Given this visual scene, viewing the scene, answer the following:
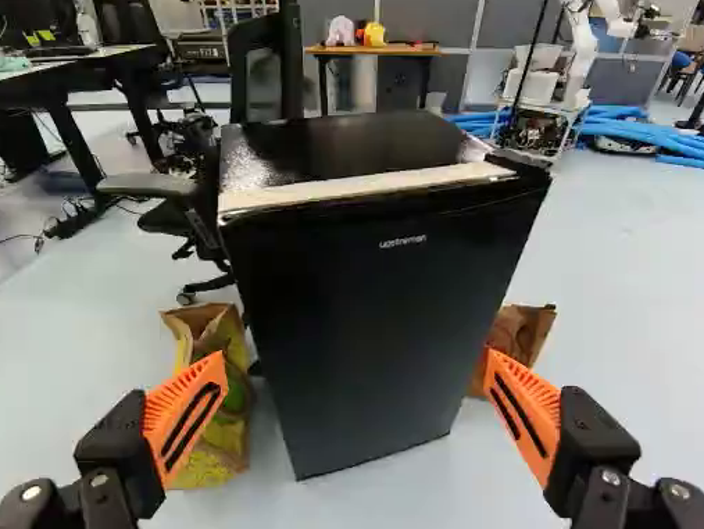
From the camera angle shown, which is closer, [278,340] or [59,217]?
[278,340]

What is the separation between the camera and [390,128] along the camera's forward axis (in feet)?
2.209

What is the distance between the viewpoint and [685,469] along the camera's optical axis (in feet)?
2.851

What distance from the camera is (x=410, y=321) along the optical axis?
58.2cm

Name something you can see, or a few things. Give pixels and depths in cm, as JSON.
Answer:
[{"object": "black fridge", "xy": [347, 147], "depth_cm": 58.8}]

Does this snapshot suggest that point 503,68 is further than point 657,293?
Yes

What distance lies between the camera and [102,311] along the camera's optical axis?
139.0 cm

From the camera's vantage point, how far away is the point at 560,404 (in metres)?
0.121

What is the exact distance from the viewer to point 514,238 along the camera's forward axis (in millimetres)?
532

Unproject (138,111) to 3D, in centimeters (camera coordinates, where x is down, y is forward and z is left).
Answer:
(-94.5, 211.4, 132.9)

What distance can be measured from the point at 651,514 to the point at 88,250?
7.348 feet

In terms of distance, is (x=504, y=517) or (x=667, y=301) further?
(x=667, y=301)

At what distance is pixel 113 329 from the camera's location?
1.307 metres

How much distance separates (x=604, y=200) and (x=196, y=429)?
271.6cm

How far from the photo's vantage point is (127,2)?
2.009 metres

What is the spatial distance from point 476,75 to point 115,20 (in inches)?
106.19

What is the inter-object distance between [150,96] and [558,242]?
2.742m

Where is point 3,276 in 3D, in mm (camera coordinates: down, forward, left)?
(61, 1589, 1707)
